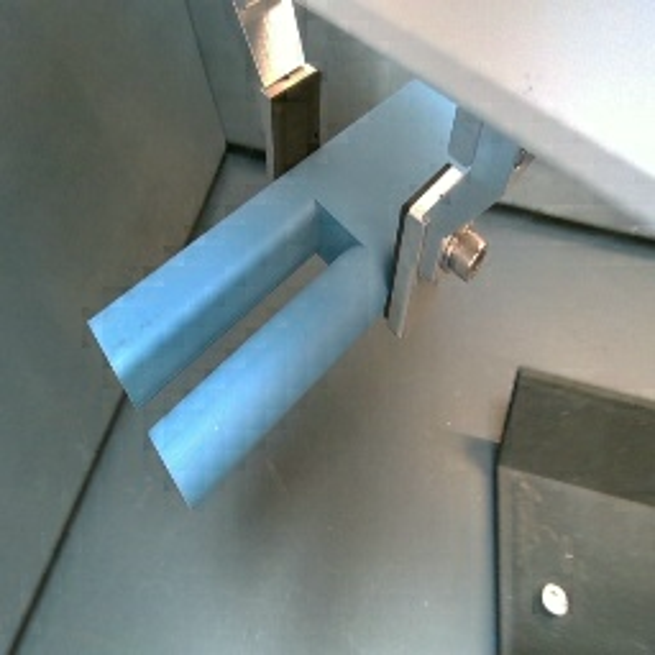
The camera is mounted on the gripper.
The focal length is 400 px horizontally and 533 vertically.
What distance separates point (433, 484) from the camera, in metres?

0.21m.

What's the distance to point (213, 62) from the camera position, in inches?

12in.

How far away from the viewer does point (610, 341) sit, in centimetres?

25cm.

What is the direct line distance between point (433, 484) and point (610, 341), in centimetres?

14cm.

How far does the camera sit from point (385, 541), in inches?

8in.

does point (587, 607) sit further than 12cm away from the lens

Yes.

